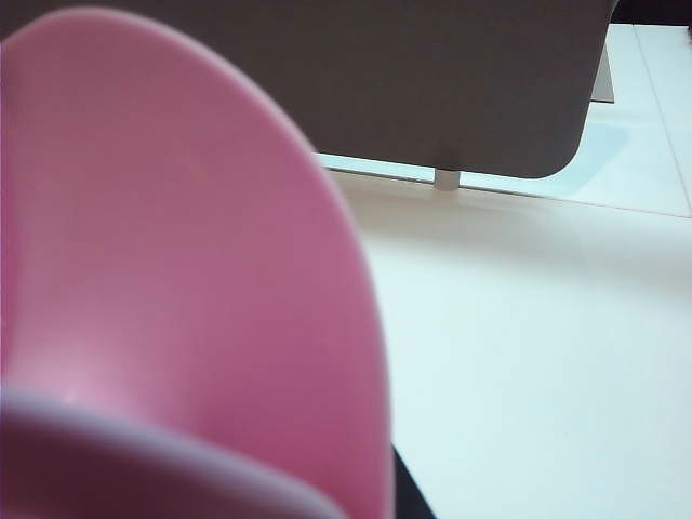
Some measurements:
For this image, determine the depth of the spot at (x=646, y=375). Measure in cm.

27.8 cm

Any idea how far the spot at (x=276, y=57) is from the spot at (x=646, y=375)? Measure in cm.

36.7 cm

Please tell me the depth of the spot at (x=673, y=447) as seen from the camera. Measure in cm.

24.2 cm

